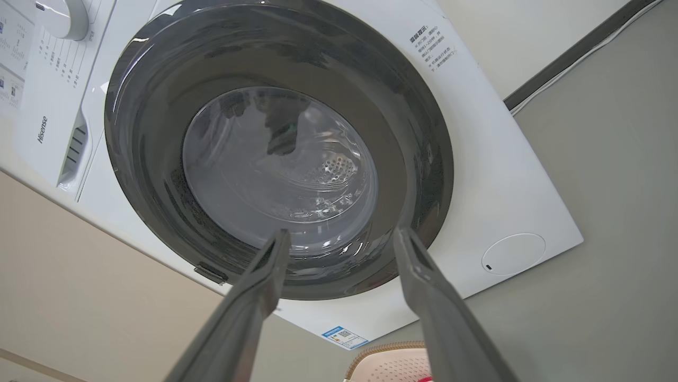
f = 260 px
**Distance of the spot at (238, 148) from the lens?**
About 15.6in.

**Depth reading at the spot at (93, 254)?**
About 34.0in.

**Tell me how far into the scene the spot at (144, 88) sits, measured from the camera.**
About 11.5in.

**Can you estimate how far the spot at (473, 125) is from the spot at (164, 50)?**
About 14.5in.

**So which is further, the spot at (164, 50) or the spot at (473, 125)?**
The spot at (473, 125).

